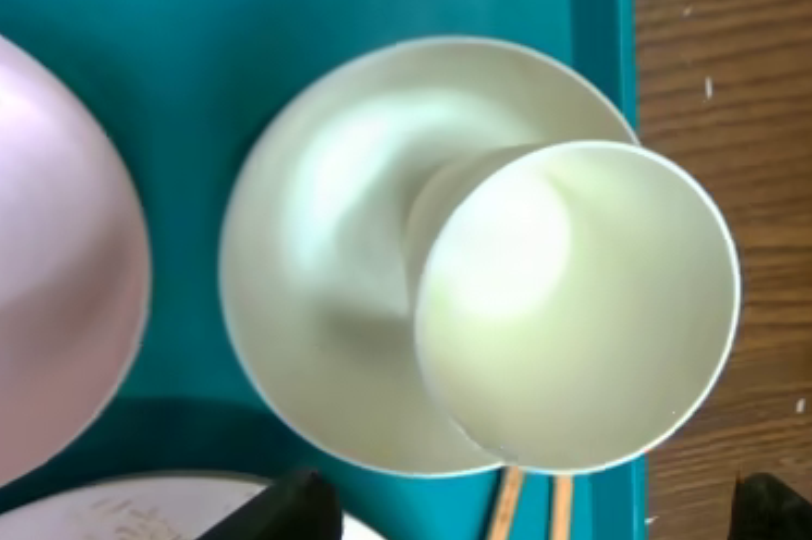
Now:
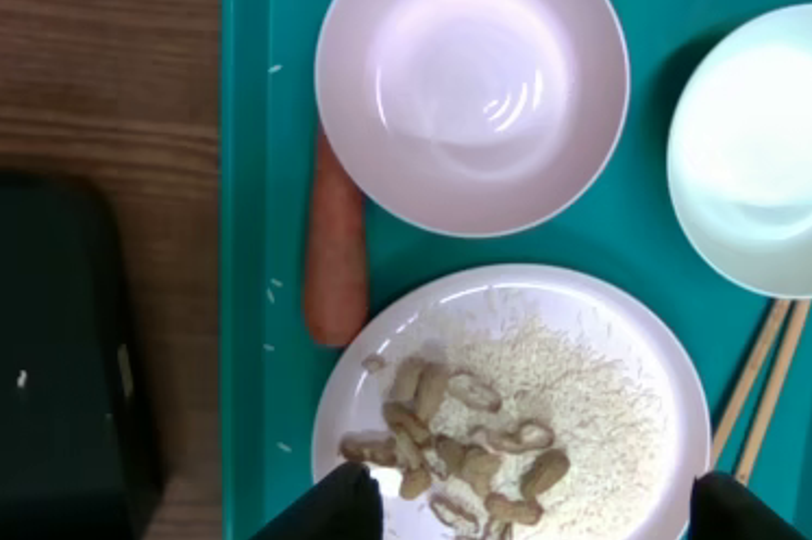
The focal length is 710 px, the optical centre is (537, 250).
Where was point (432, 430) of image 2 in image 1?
out of view
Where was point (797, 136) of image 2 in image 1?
[493, 201]
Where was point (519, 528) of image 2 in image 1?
out of view
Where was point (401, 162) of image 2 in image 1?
out of view
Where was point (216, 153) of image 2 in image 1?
out of view
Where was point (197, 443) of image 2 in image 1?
out of view
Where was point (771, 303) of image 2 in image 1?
hidden
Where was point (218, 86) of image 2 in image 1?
out of view
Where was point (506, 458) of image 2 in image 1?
out of view
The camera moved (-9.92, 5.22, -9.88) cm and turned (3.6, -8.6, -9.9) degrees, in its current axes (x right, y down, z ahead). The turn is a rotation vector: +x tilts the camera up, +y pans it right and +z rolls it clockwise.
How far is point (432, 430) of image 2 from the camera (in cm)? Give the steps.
In image 1: out of view, so can't triangulate
Depth ≈ 33.3 cm
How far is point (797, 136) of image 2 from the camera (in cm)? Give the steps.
In image 1: (493, 201)
Lens distortion: small
With the camera's turn undone = (493, 201) rotated by (-3.6, 8.6, 9.9) degrees = (605, 248)
Shift in x = 605 - 797 = -192 px
Pixels from centre = 605 - 537 = 68 px
Depth = (focal length · move right - pixels from centre · move ahead) / shift = (710 · (-9.92) - 68 · (-9.88)) / (-192) = (-7043.2 - (-671.84)) / (-192) = -6371.36 / (-192) = 33.2 cm
